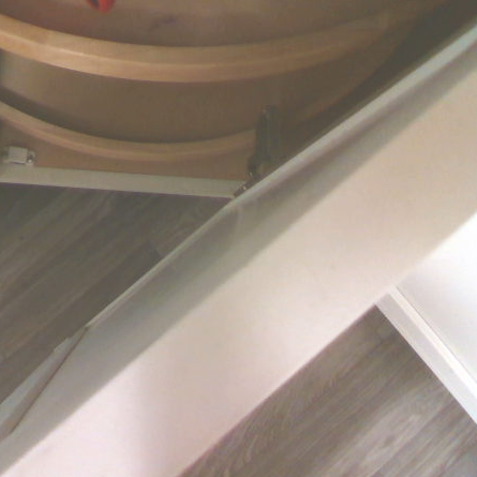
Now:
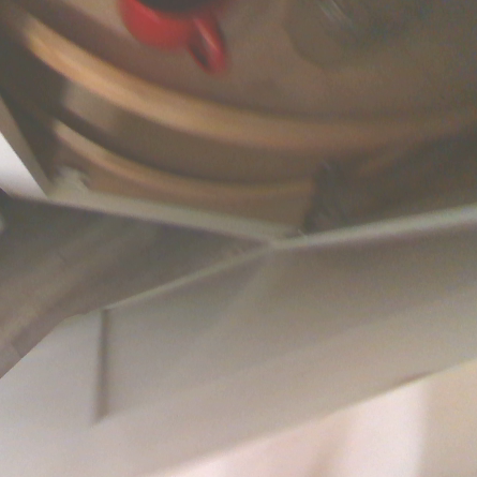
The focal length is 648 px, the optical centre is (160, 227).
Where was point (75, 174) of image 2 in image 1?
[23, 153]
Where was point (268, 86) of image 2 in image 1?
[167, 22]
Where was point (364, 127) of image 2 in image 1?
[263, 51]
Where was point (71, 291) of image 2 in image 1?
[33, 270]
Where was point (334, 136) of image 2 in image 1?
[235, 64]
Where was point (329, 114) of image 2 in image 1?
[231, 44]
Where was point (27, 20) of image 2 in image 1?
out of view
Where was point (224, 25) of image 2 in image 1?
out of view
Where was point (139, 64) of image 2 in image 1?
[35, 13]
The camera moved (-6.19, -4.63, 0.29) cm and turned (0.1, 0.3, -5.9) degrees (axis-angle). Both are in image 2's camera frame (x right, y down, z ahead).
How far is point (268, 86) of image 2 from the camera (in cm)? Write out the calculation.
In image 1: (167, 22)
Lens distortion: small
Without the rotation = (167, 22) rotated by (-0.1, -0.3, 5.9) degrees = (185, 25)
Disparity in x = 185 - 268 = -83 px
Pixels from centre = 185 - 160 = 25 px
Depth = (focal length · move right - pixels from centre · move ahead) / disparity = (648 · (-6.19) - 25 · 0.29) / (-83) = (-4011.12 - 7.25) / (-83) = -4018.37 / (-83) = 48.4 cm
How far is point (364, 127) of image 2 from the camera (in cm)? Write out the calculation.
In image 1: (263, 51)
Lens distortion: small
Without the rotation = (263, 51) rotated by (-0.1, -0.3, 5.9) degrees = (277, 64)
Disparity in x = 277 - 364 = -87 px
Pixels from centre = 277 - 160 = 117 px
Depth = (focal length · move right - pixels from centre · move ahead) / disparity = (648 · (-6.19) - 117 · 0.29) / (-87) = (-4011.12 - 33.93) / (-87) = -4045.05 / (-87) = 46.5 cm
